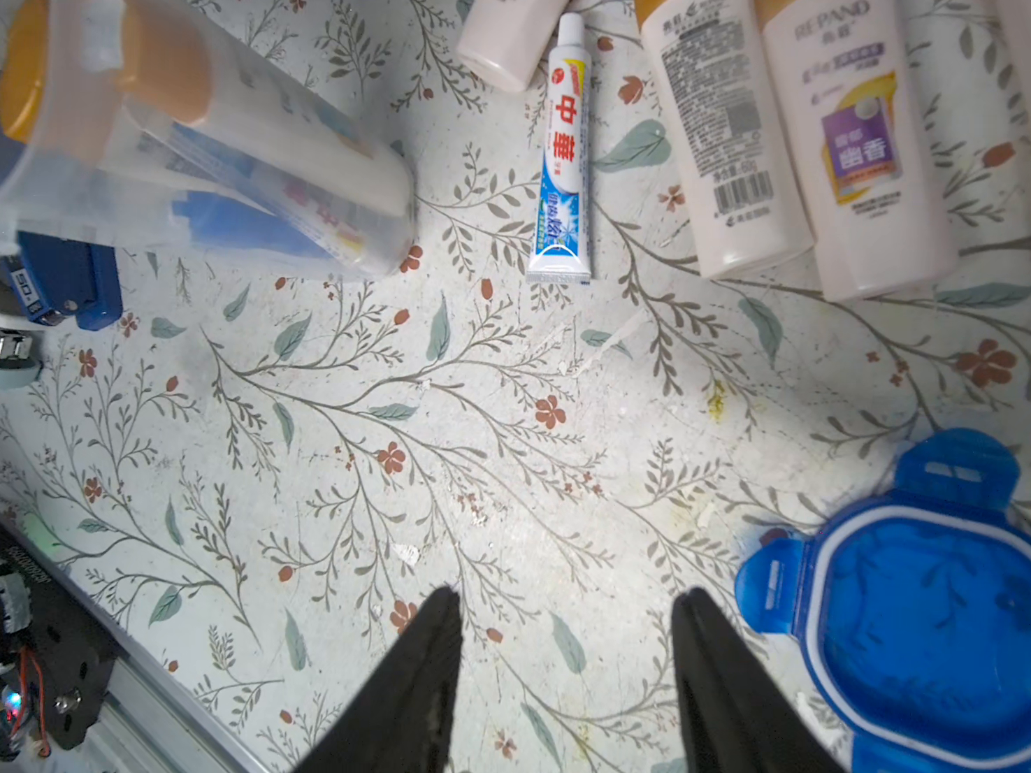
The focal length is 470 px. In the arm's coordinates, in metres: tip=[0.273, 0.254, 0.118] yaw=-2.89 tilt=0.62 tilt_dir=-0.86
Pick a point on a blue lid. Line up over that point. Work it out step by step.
Blue lid: at (941, 611)
Where the gripper would land: (654, 499)
Offset right in the image ≈ 0.102 m
Offset up in the image ≈ -0.029 m
Image right, in the arm's axes = (cos(yaw), sin(yaw)) = (cos(-2.89), sin(-2.89)) = (-0.969, -0.249)
Image up, in the arm's axes = (-sin(yaw), cos(yaw)) = (0.249, -0.969)
Move = offset right × image right + offset up × image up = 0.102 × (-0.969, -0.249) + (-0.029) × (0.249, -0.969) = (-0.106, 0.003) m
Target = tip + move = (0.273, 0.254) + (-0.106, 0.003) = (0.167, 0.257) m
Length of the move = √((-0.106)² + 0.003²) = 0.106 m
Already lined up (within 0.02 m)? 0.106 ≥ 0.02, so no
